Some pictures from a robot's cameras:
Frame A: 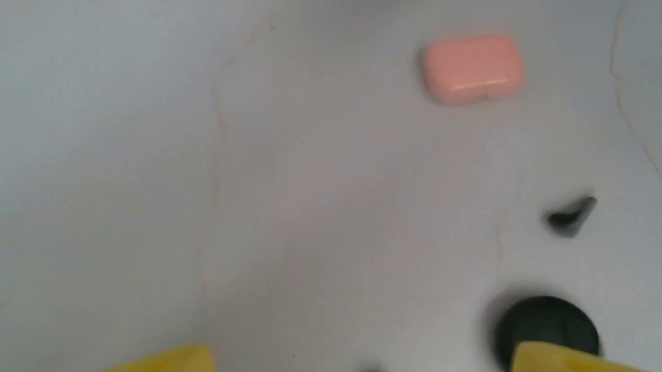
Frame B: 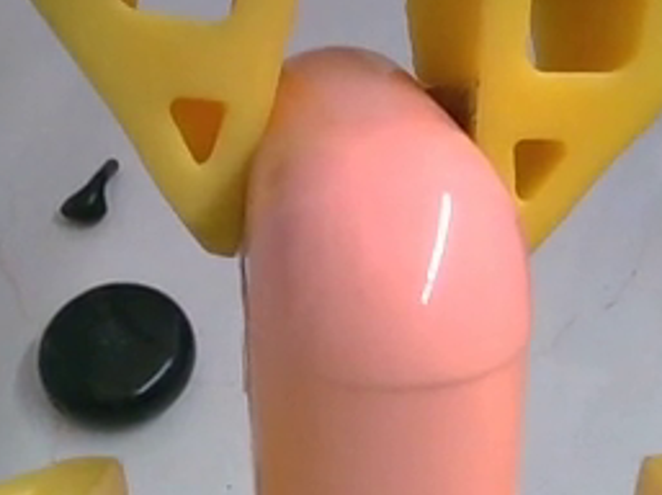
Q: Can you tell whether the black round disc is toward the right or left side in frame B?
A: left
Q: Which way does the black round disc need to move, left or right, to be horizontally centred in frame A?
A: left
